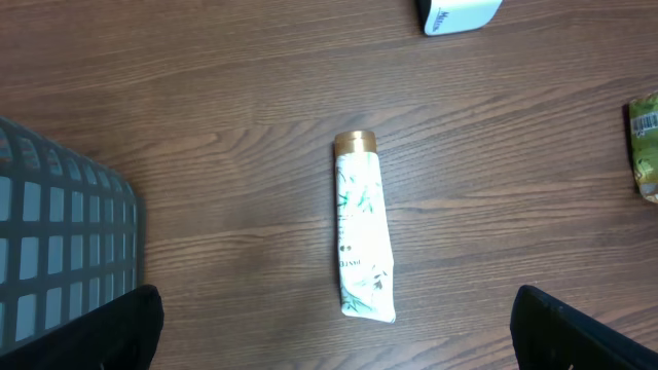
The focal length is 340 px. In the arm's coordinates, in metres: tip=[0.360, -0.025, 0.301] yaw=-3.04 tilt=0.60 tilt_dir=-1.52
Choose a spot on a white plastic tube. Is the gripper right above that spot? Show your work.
White plastic tube: at (364, 242)
Where the gripper would land: (320, 251)
Error right in the picture ≈ 0.045 m
Error up in the picture ≈ 0.012 m
Picture right, in the arm's axes = (cos(yaw), sin(yaw)) = (cos(-3.04), sin(-3.04)) = (-0.995, -0.101)
Picture up, in the arm's axes = (-sin(yaw), cos(yaw)) = (0.101, -0.995)
Move = error right * picture right + error up * picture up = 0.045 * (-0.995, -0.101) + 0.012 * (0.101, -0.995) = (-0.044, -0.016) m
Target = tip + move = (0.360, -0.025) + (-0.044, -0.016) = (0.316, -0.041) m
Distance to move = sqrt((-0.044)^2 + (-0.016)^2) = 0.047 m
Lined up (within 0.02 m)? 0.047 >= 0.02, so no
